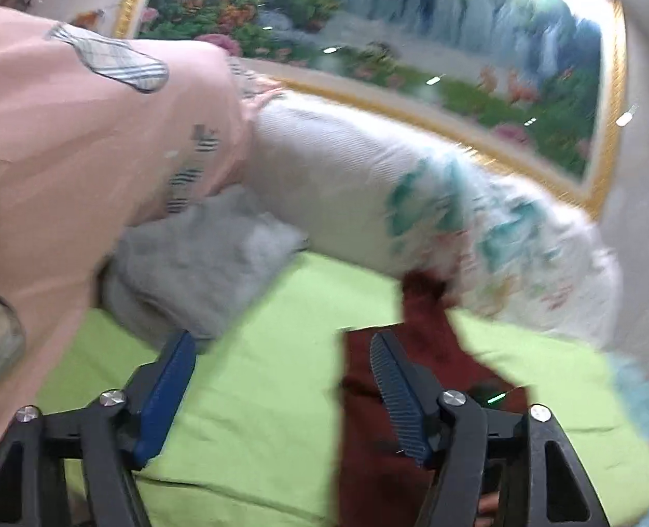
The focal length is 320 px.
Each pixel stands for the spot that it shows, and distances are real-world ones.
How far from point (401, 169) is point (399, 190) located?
53 millimetres

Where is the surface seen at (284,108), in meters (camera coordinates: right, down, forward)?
(-0.104, -0.438, 0.831)

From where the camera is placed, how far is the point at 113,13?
2.885ft

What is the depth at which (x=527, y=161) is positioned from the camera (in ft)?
3.117

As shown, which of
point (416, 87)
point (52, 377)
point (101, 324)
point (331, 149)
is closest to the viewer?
point (52, 377)

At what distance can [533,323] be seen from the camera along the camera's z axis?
0.891m

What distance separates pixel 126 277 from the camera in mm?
454

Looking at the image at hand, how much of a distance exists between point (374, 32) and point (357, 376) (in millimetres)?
1030

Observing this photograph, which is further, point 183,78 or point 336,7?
point 336,7

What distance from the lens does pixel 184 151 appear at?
19.70 inches

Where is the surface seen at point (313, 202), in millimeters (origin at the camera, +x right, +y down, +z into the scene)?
(-28, -162, 843)

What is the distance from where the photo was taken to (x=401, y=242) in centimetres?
85.7

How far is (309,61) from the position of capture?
3.060 ft

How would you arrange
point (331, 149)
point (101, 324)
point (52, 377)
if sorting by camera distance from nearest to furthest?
point (52, 377)
point (101, 324)
point (331, 149)

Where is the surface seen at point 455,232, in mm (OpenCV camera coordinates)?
(362, -80, 830)

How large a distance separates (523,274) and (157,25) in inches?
63.86

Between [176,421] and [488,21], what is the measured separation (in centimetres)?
137.6

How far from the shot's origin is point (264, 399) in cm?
41.7

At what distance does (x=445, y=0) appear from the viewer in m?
0.787

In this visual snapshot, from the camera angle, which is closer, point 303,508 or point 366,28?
point 303,508

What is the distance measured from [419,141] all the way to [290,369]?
0.698m

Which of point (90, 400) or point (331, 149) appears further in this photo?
point (331, 149)

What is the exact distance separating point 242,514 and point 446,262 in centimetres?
78.6
